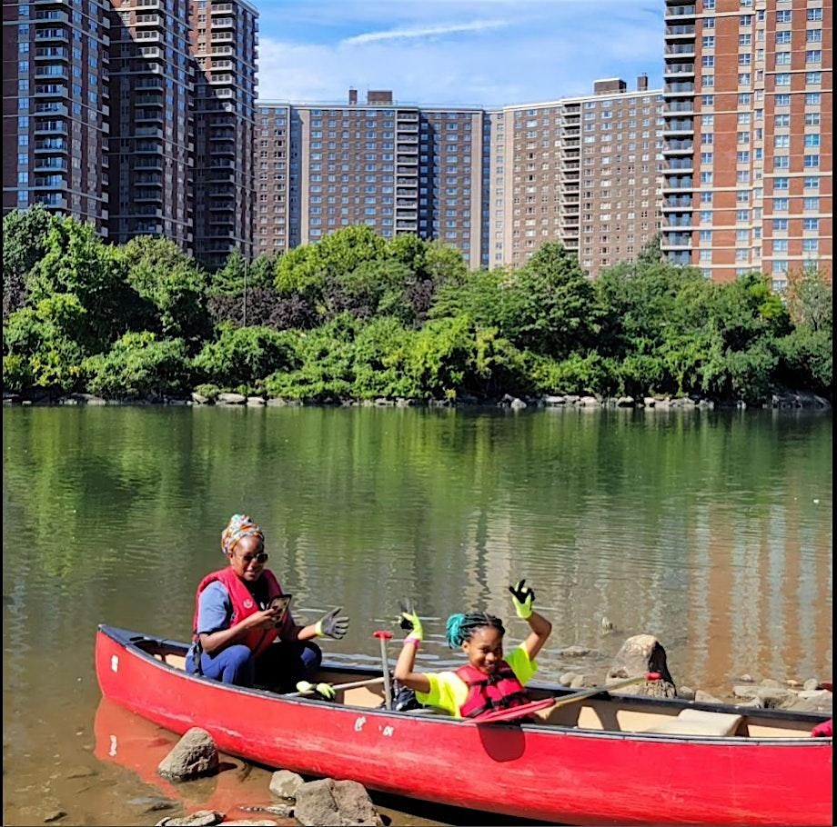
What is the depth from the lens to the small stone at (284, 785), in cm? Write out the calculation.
Edge pixels: (271, 777), (299, 789)
Physical size across the line of sight ≈ 16.8 cm
Apparent size = √((299 − 271)² + (789 − 777)²) = 30 px
Focal length ≈ 1250 px
Depth = focal length × physical size / apparent size = 1250 × 16.8 / 30 = 700.0 cm
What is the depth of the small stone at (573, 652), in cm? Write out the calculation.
Edge pixels: (560, 651), (590, 651)
Physical size across the line of sight ≈ 24.4 cm
Apparent size = 590 − 560 = 30 px
Depth = focal length × physical size / apparent size = 1250 × 24.4 / 30 = 1016.7 cm
